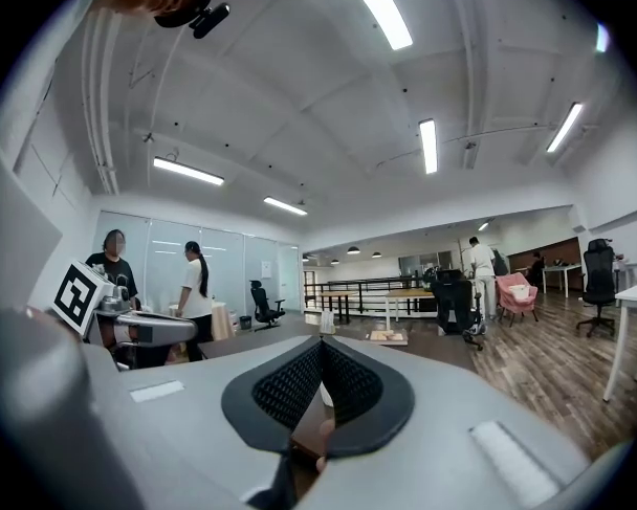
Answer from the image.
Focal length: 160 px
<question>Between the point at [420, 205] and the point at [281, 281], what's closest to the camera?</question>
<answer>Looks like the point at [420, 205].</answer>
<question>Between the point at [203, 201] and the point at [447, 152], what's closest to the camera?</question>
<answer>Looks like the point at [447, 152].</answer>
<question>Between the point at [290, 190] and the point at [193, 226], what's closest to the camera?</question>
<answer>Looks like the point at [193, 226].</answer>
<question>Guess how far the point at [219, 257] is from the lens.</question>
<answer>It's roughly 326 cm from the lens.</answer>
